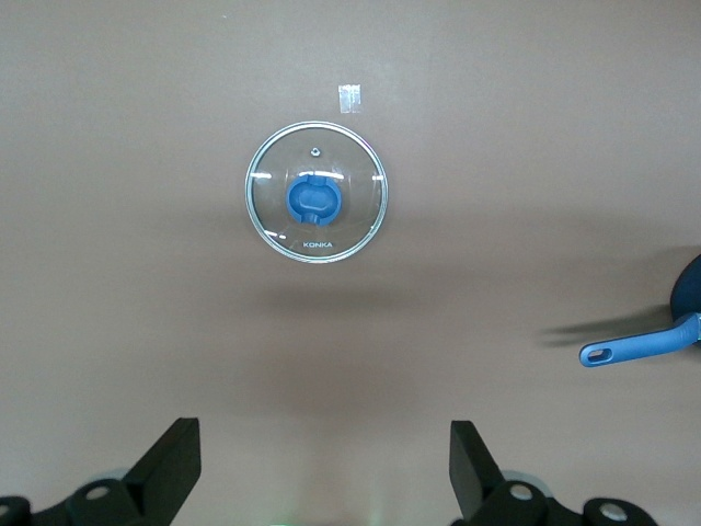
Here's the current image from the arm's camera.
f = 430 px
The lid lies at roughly 505mm from the camera.
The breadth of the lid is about 170mm.
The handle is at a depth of 484mm.
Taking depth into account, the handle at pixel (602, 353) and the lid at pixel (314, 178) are 391mm apart.
